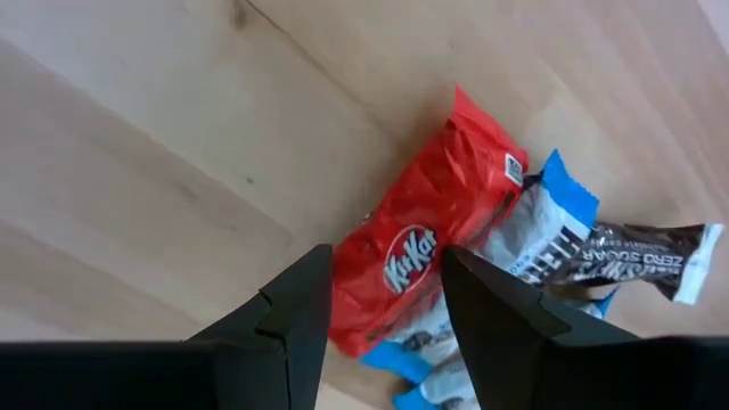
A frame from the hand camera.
lens-to-spot at pixel 60,137 distance (metres): 0.100
point-to-point distance the blue-and-white bar near 545,232–the red KitKat near 424,246 (metres): 0.035
camera depth of the red KitKat near 424,246 (metres): 0.104
lens-to-blue-and-white bar near 545,232 distance (metres): 0.105
camera-to-spot at pixel 542,243 distance (metres): 0.107
camera-to-spot at pixel 158,92 distance (metres): 0.099
spatial distance the spot at pixel 214,183 to the spot at pixel 542,243 (metres): 0.098
